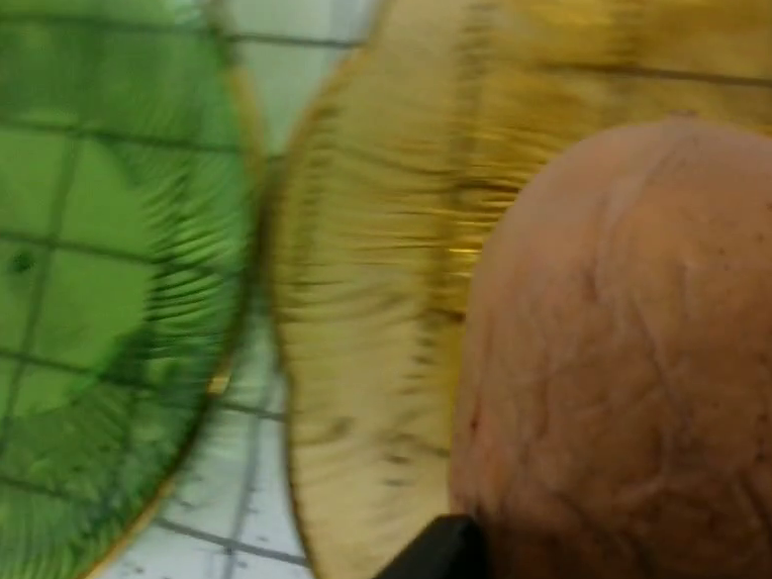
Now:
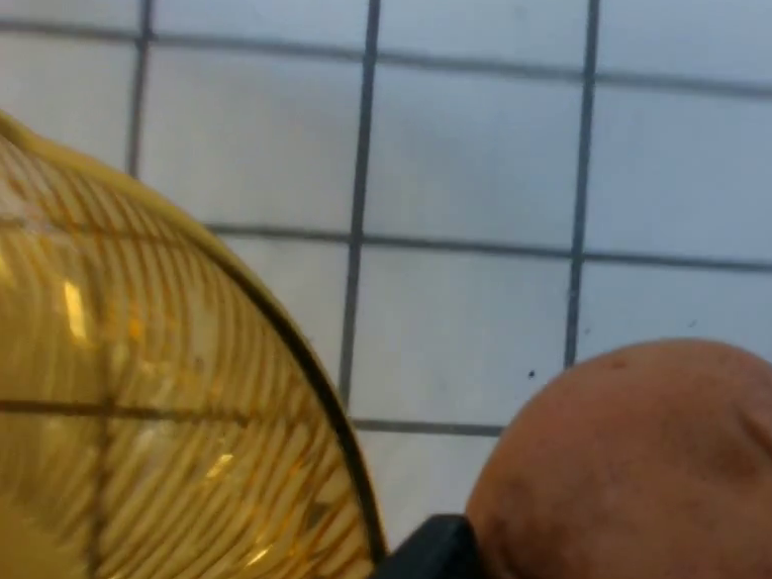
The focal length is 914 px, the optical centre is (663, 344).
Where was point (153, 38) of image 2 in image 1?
out of view
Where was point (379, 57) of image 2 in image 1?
out of view
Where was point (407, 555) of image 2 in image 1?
on the gripper
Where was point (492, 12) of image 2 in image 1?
out of view
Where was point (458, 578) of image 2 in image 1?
on the gripper
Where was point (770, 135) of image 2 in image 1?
out of view
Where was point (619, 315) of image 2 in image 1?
out of view
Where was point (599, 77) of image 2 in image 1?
out of view
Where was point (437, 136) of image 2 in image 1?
out of view
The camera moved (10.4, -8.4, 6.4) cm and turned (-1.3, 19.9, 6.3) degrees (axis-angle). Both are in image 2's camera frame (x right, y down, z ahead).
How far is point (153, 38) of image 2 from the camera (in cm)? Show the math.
Match in image 1: out of view, so can't triangulate
Depth ≈ 19.4 cm
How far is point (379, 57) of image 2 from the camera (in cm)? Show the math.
Match in image 1: out of view, so can't triangulate
Depth ≈ 19.9 cm
